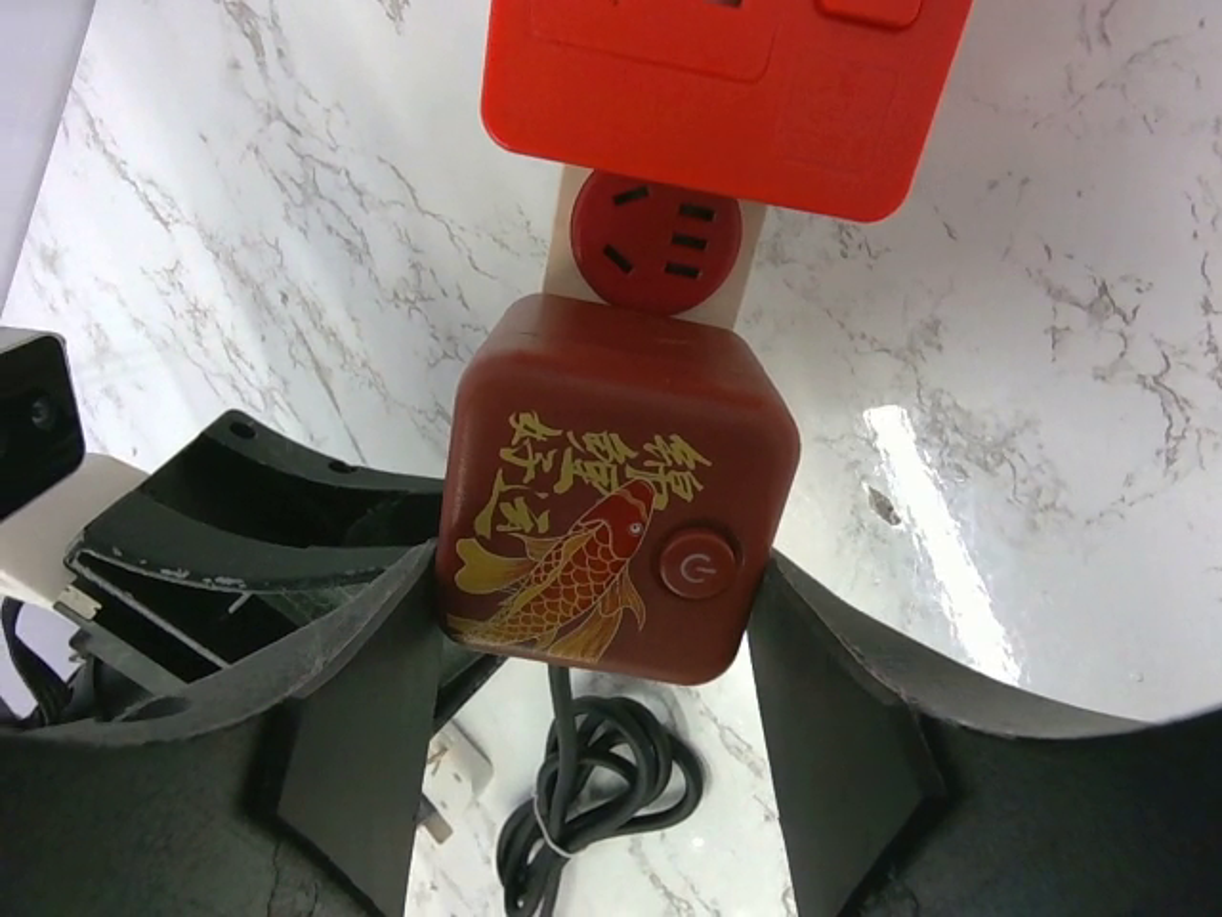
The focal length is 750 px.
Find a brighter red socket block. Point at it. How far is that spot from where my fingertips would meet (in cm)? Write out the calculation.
Where the fingertips would meet: at (597, 564), depth: about 14.9 cm
Brighter red socket block: at (791, 104), depth: about 9.9 cm
Ahead = object depth - fingertip depth = 9.9 - 14.9 = -5.0 cm
Right of the fingertips: about 2.6 cm
Down from the fingertips: about -6.8 cm
Total distance = sqrt(ahead^2 + right^2 + down^2) = sqrt((-5.0)^2 + 2.6^2 + (-6.8)^2) = 8.8 cm
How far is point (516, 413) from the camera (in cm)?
11.6
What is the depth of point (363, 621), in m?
0.102
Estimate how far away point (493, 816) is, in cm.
41.7
